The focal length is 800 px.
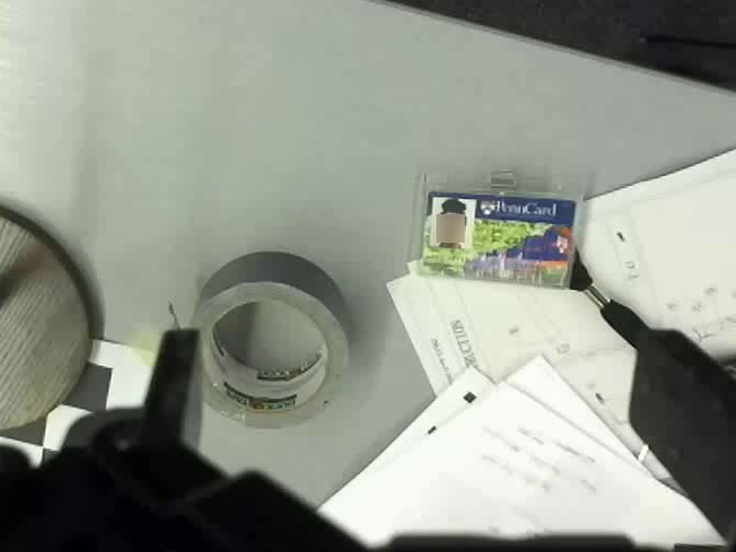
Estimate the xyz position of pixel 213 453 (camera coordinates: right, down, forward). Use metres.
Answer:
(-0.114, 0.130, 0.584)

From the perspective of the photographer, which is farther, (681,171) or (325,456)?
(325,456)

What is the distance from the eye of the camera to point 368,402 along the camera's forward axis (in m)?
0.57

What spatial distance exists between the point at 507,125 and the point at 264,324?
204mm

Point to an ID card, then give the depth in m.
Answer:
(499,235), 0.512 m

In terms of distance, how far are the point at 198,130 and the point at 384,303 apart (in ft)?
0.55

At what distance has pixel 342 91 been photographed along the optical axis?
0.48m

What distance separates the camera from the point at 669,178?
515mm

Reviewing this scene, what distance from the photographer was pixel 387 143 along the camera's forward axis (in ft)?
1.63

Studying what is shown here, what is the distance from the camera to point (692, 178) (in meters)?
0.52

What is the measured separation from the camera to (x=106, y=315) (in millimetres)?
536

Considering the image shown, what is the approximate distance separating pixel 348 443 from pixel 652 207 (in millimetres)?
255

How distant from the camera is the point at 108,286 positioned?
52.8 cm

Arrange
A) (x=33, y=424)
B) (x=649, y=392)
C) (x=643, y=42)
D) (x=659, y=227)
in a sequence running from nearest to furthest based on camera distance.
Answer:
(x=649, y=392) → (x=659, y=227) → (x=33, y=424) → (x=643, y=42)

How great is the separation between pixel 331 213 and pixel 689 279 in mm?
230

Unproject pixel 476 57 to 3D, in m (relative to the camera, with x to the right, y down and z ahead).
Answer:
(0.062, -0.129, 0.480)

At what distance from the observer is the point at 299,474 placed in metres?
0.59

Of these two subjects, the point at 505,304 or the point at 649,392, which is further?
the point at 505,304
